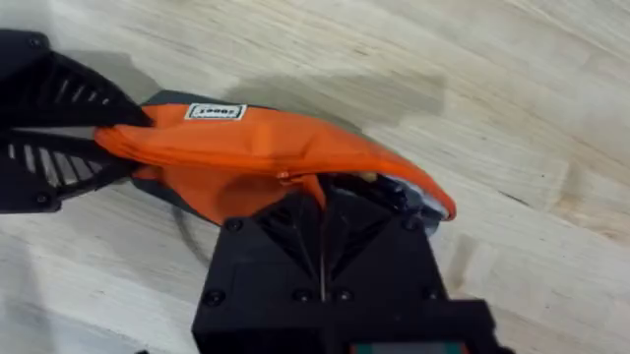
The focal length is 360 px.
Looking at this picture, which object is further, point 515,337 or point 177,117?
point 515,337

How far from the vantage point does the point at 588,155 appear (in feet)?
0.983

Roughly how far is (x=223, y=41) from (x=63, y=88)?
0.115 m

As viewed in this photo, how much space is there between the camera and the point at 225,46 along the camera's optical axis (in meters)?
0.270

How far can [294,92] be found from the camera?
0.910 ft

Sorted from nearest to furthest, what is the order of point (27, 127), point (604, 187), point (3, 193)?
point (3, 193), point (27, 127), point (604, 187)

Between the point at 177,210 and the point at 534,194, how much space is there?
0.291 meters

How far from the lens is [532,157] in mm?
296

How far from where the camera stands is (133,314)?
29.0 cm

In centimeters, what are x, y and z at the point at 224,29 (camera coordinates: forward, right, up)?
(26.8, -7.0, 10.6)

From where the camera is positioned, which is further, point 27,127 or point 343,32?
point 343,32

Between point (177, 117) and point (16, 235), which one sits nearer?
point (177, 117)

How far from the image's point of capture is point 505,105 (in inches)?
11.40

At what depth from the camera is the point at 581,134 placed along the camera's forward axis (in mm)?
297

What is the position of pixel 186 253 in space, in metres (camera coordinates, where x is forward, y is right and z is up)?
(0.287, -0.106, -0.065)

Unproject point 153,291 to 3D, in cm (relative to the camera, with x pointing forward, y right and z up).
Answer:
(28.9, -13.3, -9.6)

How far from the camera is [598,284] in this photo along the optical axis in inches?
12.39

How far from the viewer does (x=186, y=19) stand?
0.265 metres

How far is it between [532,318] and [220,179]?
11.46 inches

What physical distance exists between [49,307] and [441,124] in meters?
0.344

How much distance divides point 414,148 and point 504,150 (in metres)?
0.075

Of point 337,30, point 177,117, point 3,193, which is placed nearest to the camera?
point 3,193

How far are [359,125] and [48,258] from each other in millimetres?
264
